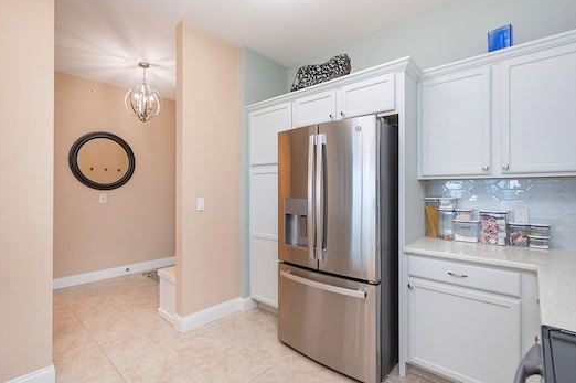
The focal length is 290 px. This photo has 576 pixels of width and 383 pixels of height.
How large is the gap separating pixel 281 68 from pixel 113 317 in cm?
322

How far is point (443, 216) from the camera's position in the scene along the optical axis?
7.50 feet

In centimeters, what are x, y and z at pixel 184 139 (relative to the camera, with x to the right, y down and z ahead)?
(-92, -47, 251)

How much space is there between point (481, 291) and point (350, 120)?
126 cm

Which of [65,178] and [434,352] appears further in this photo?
[65,178]

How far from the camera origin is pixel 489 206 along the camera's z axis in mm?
2179

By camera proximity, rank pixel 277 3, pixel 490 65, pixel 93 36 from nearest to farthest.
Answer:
1. pixel 490 65
2. pixel 277 3
3. pixel 93 36

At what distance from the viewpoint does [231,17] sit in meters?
2.43

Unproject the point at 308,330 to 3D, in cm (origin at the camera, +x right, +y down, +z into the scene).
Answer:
(14, 101, 219)

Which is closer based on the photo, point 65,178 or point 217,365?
point 217,365

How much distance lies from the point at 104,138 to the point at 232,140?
2234 mm

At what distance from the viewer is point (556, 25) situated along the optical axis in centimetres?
194

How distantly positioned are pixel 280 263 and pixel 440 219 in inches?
51.0

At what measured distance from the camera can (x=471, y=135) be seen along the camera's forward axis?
201 centimetres

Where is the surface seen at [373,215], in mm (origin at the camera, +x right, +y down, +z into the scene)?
(530, 147, 1857)

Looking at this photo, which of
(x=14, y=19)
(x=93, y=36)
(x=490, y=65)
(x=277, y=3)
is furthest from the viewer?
(x=93, y=36)

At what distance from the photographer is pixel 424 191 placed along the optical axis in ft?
7.74

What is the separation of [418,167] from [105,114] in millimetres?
4047

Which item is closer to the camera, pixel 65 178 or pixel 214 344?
pixel 214 344

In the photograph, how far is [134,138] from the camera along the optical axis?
4.23m

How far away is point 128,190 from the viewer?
422 cm

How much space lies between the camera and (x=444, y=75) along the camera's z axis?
6.83 feet

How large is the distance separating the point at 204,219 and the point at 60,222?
231 cm
